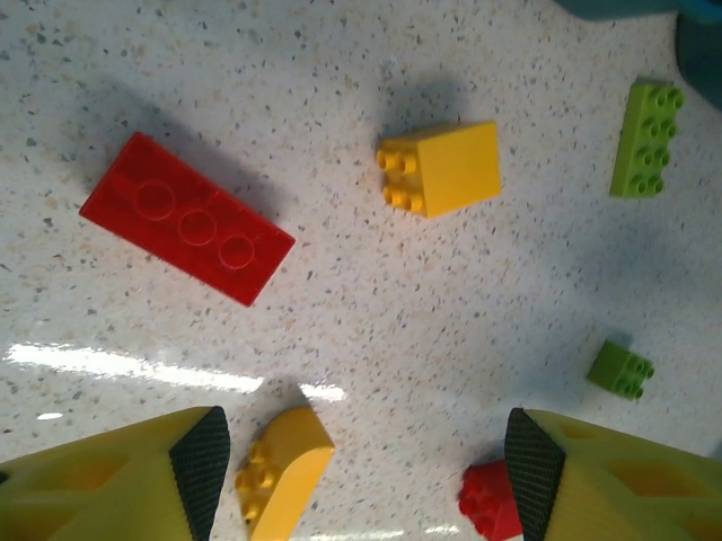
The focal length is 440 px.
The maximum extent of the small green brick @ (652, 104) is roughly 0.062 m.
Along the camera's viewing axis, the small green brick @ (652, 104) is 0.242 m out.
The real-world distance between the small green brick @ (652, 104) and the yellow brick @ (440, 168) is approximately 0.157 m.
The depth of the yellow brick @ (440, 168) is 0.174 m.
